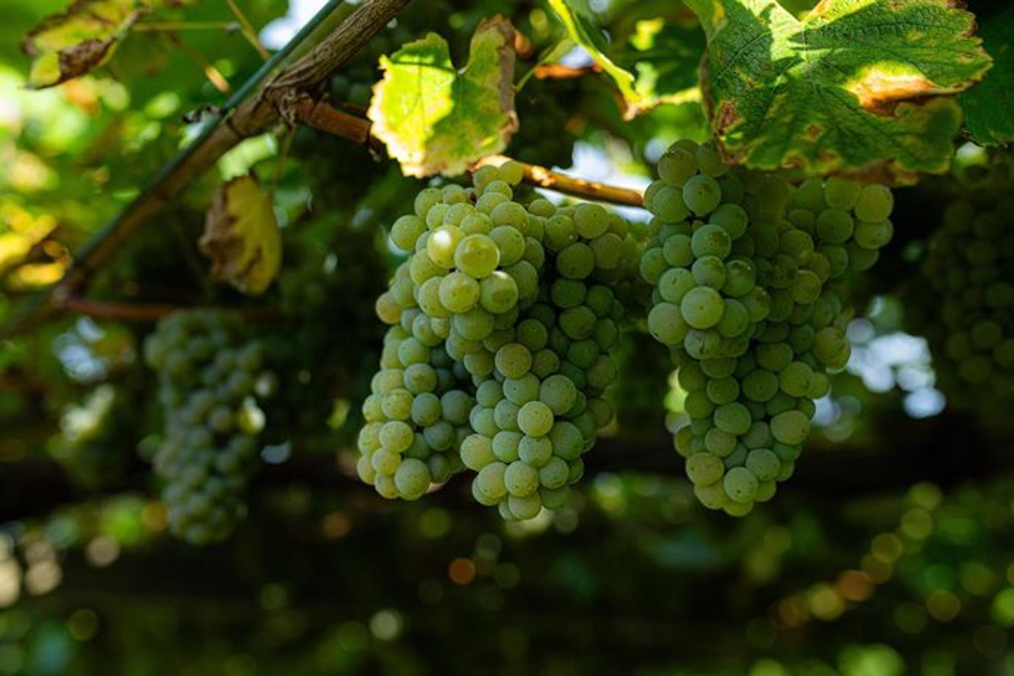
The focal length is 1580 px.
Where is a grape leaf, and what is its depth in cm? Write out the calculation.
Location: (447, 102)
Endpoints: (388, 152), (513, 38)
Span in the image = √((513 - 388)² + (152 - 38)²) = 169 px
Physical span ≈ 7.6 cm
Distance from the camera = focal length × physical span / span in the image = 1580 × 7.6 / 169 = 71.1 cm
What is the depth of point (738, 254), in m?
0.64
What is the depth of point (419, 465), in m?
0.67
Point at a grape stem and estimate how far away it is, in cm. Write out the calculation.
Location: (532, 172)
Endpoints: (291, 108), (641, 202)
Span in the image = √((641 - 291)² + (202 - 108)²) = 362 px
Physical span ≈ 17.0 cm
Distance from the camera = focal length × physical span / span in the image = 1580 × 17.0 / 362 = 74.2 cm
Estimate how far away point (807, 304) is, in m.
0.67
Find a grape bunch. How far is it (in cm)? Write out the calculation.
Location: (753, 309)
Endpoints: (738, 515), (761, 174)
Span in the image = √((761 - 738)² + (515 - 174)²) = 342 px
Physical span ≈ 14.3 cm
Distance from the camera = focal length × physical span / span in the image = 1580 × 14.3 / 342 = 66.1 cm
